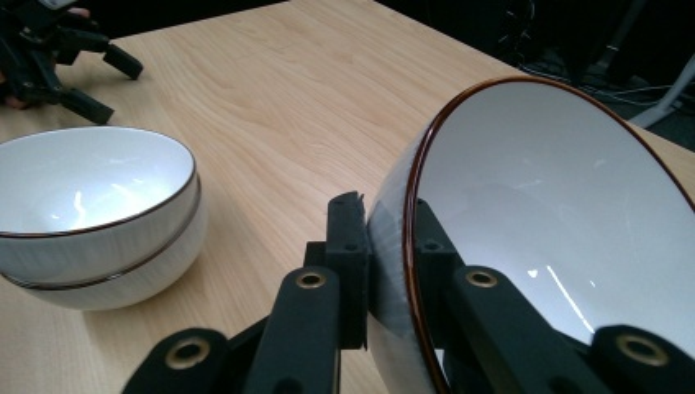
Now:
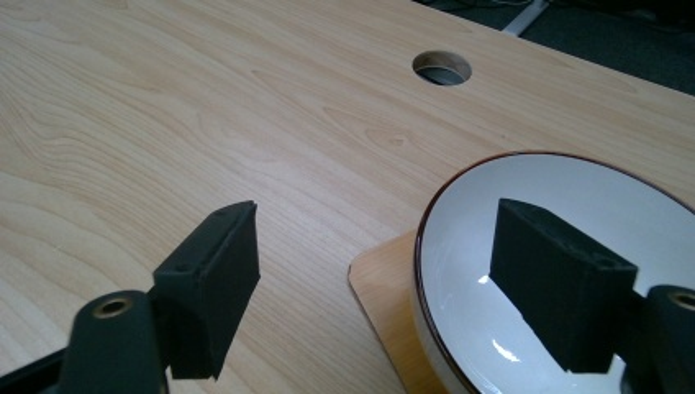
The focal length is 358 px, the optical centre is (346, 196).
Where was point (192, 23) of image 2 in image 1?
[399, 82]
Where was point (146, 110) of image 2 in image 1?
[373, 137]
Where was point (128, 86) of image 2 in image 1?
[359, 118]
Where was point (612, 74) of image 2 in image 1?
out of view
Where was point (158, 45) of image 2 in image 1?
[376, 93]
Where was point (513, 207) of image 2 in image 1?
on the gripper
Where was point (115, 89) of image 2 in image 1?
[350, 118]
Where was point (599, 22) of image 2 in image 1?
out of view
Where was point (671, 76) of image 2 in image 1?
out of view
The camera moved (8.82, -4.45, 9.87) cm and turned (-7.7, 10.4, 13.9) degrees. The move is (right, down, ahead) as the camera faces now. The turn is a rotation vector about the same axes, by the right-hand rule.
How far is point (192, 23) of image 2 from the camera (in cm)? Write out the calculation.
In image 1: (399, 82)
Lens distortion: small
With the camera's turn undone = (399, 82) rotated by (7.7, -10.4, -13.9) degrees = (299, 25)
Shift in x = 299 - 192 = 107 px
Pixels from centre = 299 - 346 = -47 px
Depth = (focal length · move right - pixels from centre · move ahead) / shift = (358 · 8.82 - (-47) · 9.87) / 107 = (3157.56 - (-463.89)) / 107 = 3621.45 / 107 = 33.8 cm
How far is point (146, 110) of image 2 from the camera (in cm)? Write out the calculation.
In image 1: (373, 137)
Lens distortion: small
With the camera's turn undone = (373, 137) rotated by (7.7, -10.4, -13.9) degrees = (287, 89)
Shift in x = 287 - 146 = 141 px
Pixels from centre = 287 - 346 = -59 px
Depth = (focal length · move right - pixels from centre · move ahead) / shift = (358 · 8.82 - (-59) · 9.87) / 141 = (3157.56 - (-582.33)) / 141 = 3739.89 / 141 = 26.5 cm
